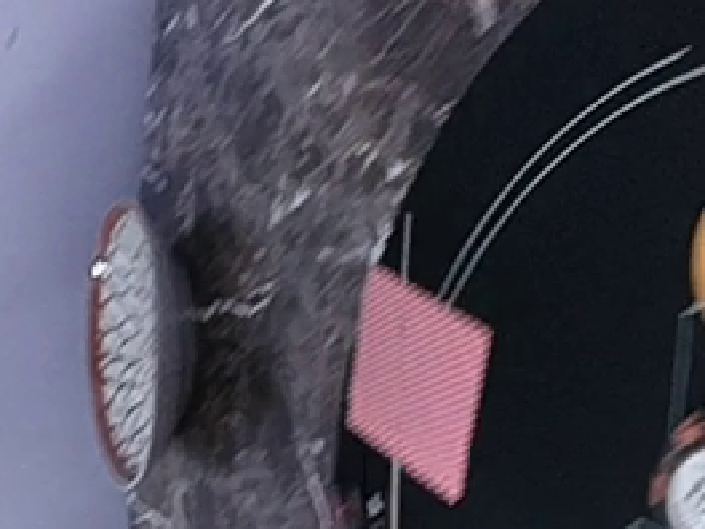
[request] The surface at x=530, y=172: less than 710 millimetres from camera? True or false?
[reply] true
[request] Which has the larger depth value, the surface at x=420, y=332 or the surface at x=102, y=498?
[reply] the surface at x=102, y=498
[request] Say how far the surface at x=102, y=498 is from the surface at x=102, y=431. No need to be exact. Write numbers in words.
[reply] one hundred thirty-five millimetres
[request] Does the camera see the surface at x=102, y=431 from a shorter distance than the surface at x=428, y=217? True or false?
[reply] false
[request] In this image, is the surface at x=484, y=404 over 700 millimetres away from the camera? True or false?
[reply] false
